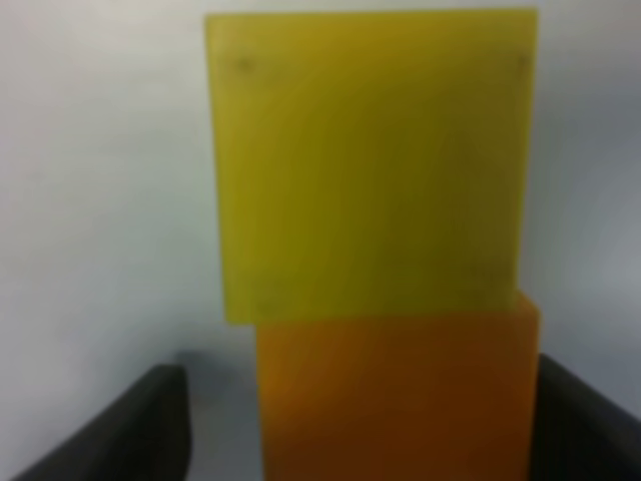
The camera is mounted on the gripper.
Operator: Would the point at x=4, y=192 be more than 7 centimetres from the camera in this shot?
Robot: Yes
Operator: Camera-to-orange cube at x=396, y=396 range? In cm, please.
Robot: 9.1 centimetres
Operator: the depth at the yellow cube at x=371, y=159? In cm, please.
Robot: 7.9 centimetres
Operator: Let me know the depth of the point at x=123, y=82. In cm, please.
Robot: 10.8 centimetres
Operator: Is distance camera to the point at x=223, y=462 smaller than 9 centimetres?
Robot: No
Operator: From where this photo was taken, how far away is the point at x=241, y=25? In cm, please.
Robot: 7.7 centimetres
